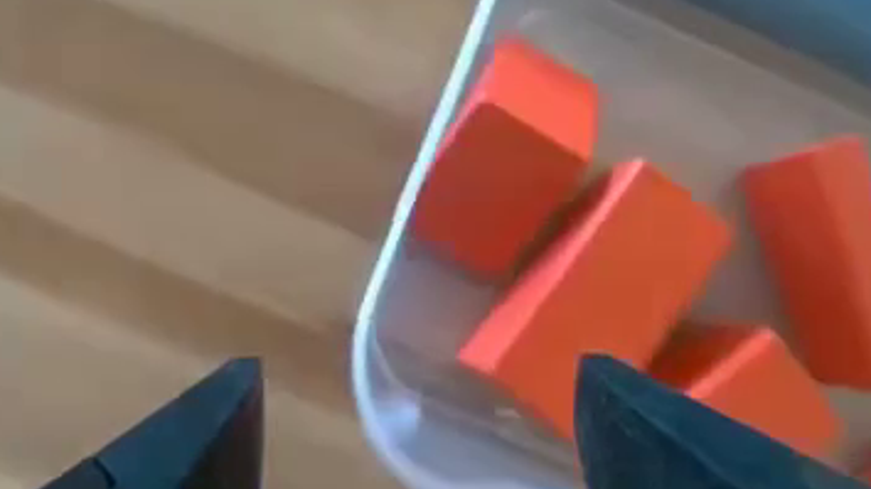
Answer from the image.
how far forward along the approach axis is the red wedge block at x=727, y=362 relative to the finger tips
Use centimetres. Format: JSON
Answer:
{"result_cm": 6.8}
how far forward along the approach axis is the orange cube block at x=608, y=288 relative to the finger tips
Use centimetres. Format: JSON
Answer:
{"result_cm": 7.0}
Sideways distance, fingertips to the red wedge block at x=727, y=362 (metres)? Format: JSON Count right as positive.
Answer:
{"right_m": 0.076}
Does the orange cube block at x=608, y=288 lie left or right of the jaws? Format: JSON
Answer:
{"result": "right"}
